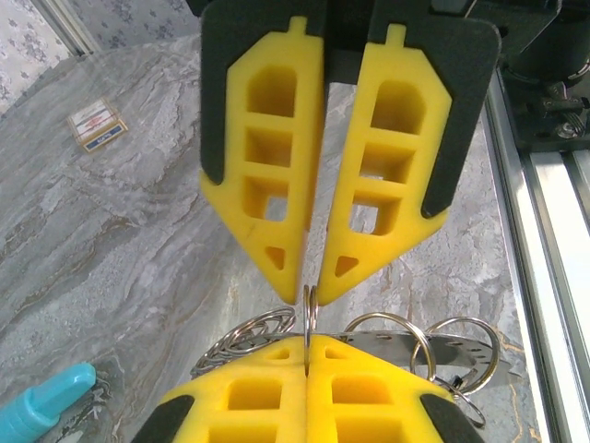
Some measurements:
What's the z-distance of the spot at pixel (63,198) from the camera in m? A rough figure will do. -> 0.42 meters.
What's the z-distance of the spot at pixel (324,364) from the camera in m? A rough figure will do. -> 0.07 meters.
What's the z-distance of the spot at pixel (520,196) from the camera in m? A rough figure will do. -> 0.27 meters.
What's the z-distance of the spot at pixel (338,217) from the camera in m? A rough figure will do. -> 0.08 meters.
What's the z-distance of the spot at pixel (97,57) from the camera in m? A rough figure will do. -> 0.65 meters.
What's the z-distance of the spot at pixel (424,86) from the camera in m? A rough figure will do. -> 0.07 meters.
